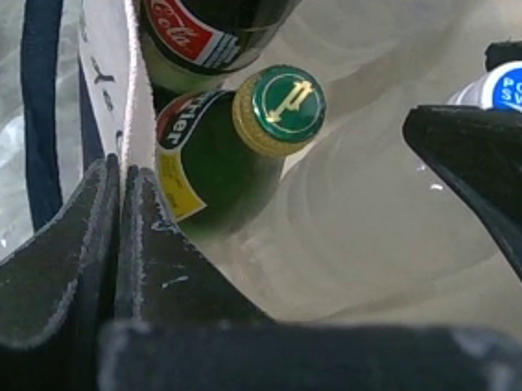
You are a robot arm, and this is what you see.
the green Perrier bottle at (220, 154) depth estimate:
0.262 meters
